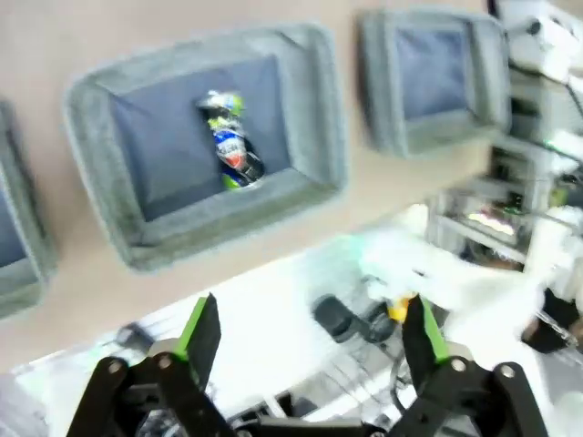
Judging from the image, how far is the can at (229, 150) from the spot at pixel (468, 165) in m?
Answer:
0.538
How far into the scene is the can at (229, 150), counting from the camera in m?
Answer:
0.354
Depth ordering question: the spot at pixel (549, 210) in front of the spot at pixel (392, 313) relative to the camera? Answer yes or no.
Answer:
no
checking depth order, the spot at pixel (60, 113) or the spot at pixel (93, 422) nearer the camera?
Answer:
spot at pixel (93, 422)
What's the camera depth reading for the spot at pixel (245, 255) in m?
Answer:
0.473
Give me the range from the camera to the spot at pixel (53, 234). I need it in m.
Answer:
0.328
